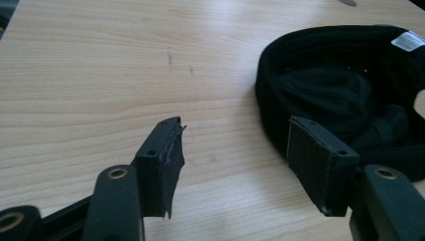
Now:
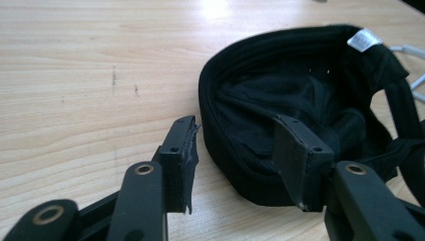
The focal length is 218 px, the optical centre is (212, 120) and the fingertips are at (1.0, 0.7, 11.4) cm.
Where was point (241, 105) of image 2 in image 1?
[290, 93]
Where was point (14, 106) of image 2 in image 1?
[84, 75]
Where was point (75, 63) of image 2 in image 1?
[133, 41]
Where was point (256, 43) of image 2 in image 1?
[305, 37]
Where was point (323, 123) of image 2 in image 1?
[365, 115]
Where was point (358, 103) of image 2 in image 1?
[400, 100]
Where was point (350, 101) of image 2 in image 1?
[391, 98]
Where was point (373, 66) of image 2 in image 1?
[419, 66]
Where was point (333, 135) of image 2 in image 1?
[385, 124]
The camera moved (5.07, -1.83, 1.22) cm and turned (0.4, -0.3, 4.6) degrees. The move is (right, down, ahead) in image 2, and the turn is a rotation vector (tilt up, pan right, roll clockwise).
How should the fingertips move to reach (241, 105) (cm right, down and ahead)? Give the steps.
Match in image 1: (290, 93)
Lens distortion: small
With the camera's turn undone = (290, 93) rotated by (-0.4, 0.3, -4.6) degrees = (289, 88)
Shift in x = 289 - 241 = 48 px
Pixels from centre = 289 - 212 = 77 px
Depth = (focal length × move right - pixels from centre × move ahead) / shift = (218 × 5.07 - 77 × 1.22) / 48 = (1105.26 - 93.94) / 48 = 1011.32 / 48 = 21.1 cm
Right of the camera = (x - centre x) × depth / focal length = (241 - 212) × 21.1 / 218 = 2.8 cm
Down from the camera = (y - centre y) × depth / focal length = (105 - 120) × 21.1 / 218 = -1.5 cm
Offset = (right, down, depth) - fingertips = (2.8, -1.5, 21.1) - (1.0, 0.7, 11.4) = (1.8, -2.2, 9.7) cm
Between the fingers? no
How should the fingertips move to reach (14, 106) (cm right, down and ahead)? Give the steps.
Match in image 1: (84, 75)
Lens distortion: small
With the camera's turn undone = (84, 75) rotated by (-0.4, 0.3, -4.6) degrees = (83, 87)
Shift in x = 83 - 14 = 69 px
Pixels from centre = 83 - 212 = -129 px
Depth = (focal length × move right - pixels from centre × move ahead) / shift = (218 × 5.07 - (-129) × 1.22) / 69 = (1105.26 - (-157.38)) / 69 = 1262.64 / 69 = 18.3 cm
Right of the camera ≈ -16.8 cm
Down from the camera ≈ -1.2 cm
Offset = (right, down, depth) - fingertips = (-16.8, -1.2, 18.3) - (1.0, 0.7, 11.4) = (-17.8, -1.9, 6.9) cm
Between the fingers? no
